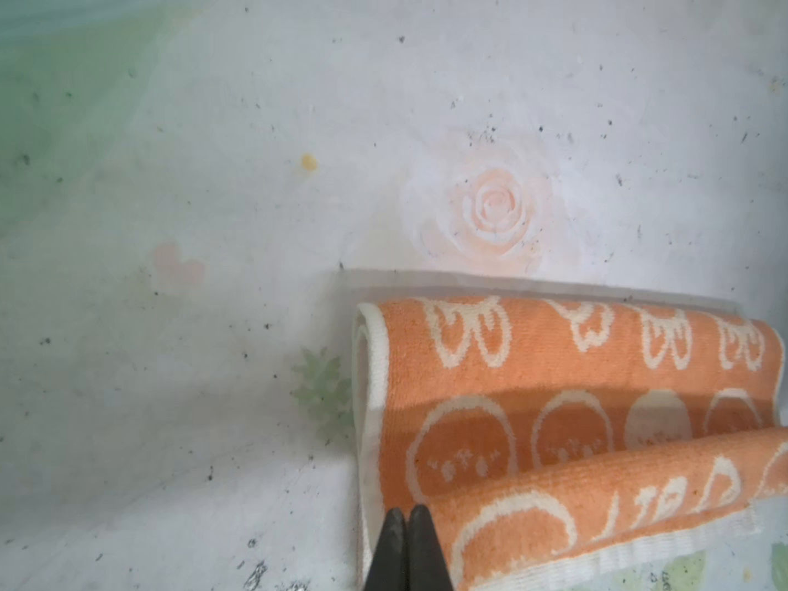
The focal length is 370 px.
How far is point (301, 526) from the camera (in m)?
0.138
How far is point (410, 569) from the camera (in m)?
0.073
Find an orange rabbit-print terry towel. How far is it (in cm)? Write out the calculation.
Pixel: (578, 431)
Opposite edges: (582, 302), (595, 572)
Apparent span = √((595 - 582)² + (572 - 302)²) = 270 px
Real span ≈ 12.8 cm
Depth = focal length · real span / apparent span = 370 · 12.8 / 270 = 17.5 cm
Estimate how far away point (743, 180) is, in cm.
25.7
